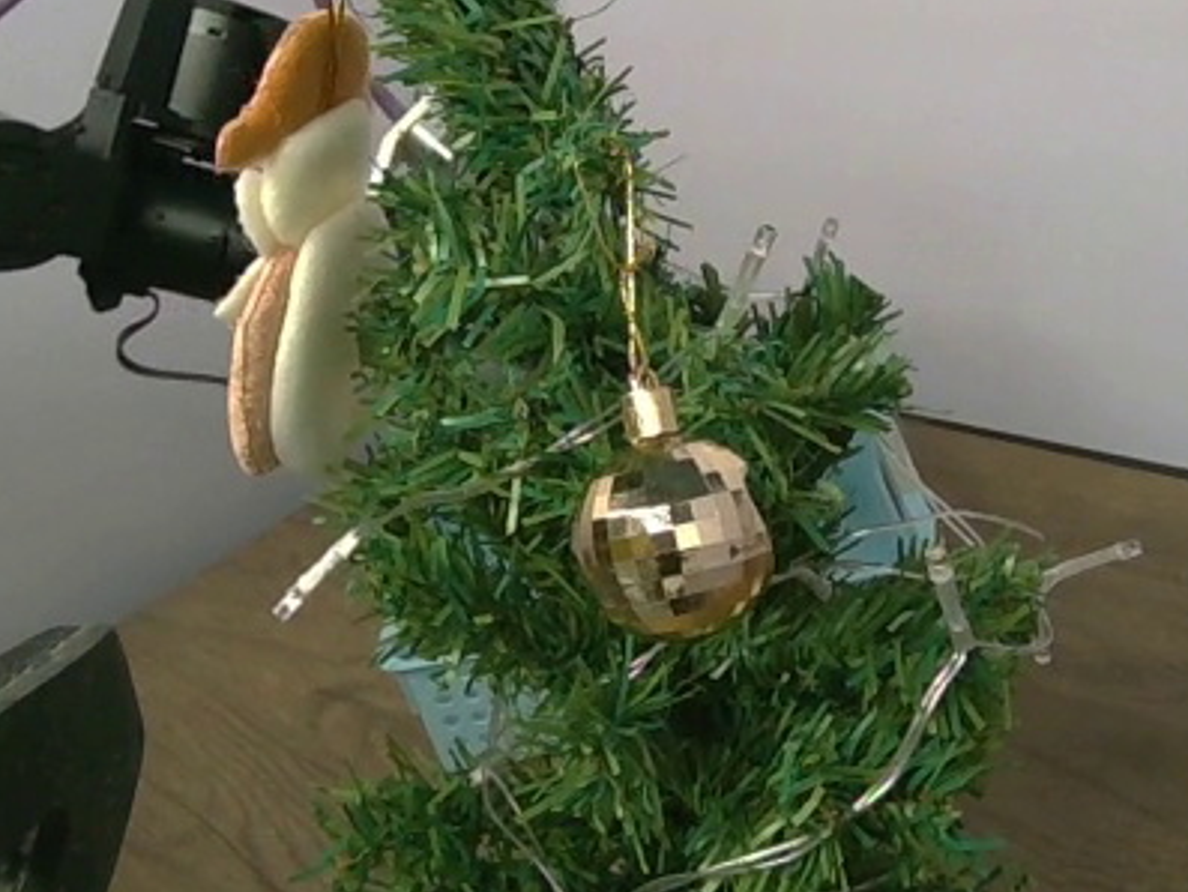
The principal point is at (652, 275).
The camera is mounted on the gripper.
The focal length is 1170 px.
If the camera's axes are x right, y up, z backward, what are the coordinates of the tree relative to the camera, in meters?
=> 0.006, -0.105, -0.255
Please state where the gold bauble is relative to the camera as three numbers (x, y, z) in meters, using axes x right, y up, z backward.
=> 0.003, -0.045, -0.207
